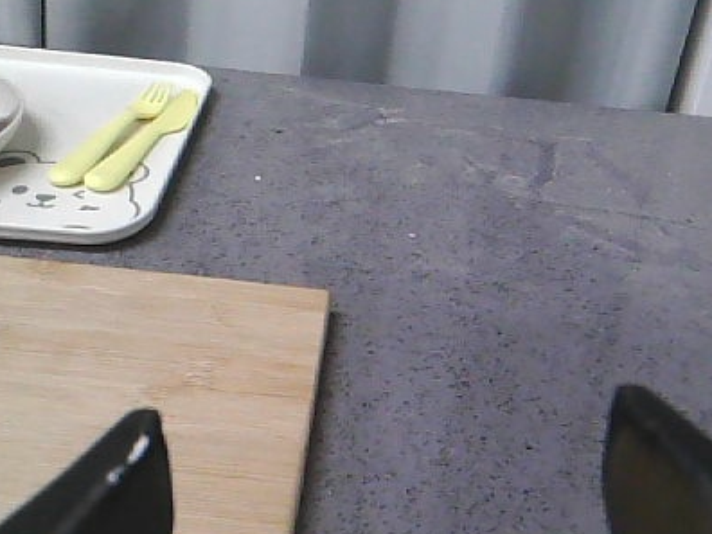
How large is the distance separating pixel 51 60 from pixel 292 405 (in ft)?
1.477

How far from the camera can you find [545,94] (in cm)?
76.9

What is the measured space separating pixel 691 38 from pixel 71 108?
0.504m

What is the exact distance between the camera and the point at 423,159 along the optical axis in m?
0.642

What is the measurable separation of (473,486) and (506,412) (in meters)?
0.052

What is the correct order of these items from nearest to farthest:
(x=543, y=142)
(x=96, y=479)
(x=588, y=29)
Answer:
(x=96, y=479), (x=543, y=142), (x=588, y=29)

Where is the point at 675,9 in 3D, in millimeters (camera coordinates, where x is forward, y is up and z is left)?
(721, 213, -264)

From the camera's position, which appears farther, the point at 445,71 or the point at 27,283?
the point at 445,71

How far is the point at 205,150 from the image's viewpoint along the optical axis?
62.3cm

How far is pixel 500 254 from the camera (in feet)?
1.774

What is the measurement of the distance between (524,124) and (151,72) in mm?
303

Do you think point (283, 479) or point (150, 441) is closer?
point (150, 441)

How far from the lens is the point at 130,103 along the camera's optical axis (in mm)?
666

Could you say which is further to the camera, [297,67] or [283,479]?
[297,67]

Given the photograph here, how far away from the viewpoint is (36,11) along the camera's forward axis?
2.477 feet

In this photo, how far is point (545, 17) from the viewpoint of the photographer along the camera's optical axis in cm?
73.4

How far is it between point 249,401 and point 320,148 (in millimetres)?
291

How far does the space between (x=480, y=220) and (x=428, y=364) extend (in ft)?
0.514

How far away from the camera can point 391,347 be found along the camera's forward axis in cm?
45.3

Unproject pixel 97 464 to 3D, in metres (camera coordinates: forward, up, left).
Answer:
(0.098, -0.021, 0.028)

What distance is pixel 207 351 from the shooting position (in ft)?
1.356

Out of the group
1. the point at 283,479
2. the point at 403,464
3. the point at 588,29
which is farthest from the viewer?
the point at 588,29

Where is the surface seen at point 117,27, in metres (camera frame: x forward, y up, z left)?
(0.782, 0.212, 0.211)
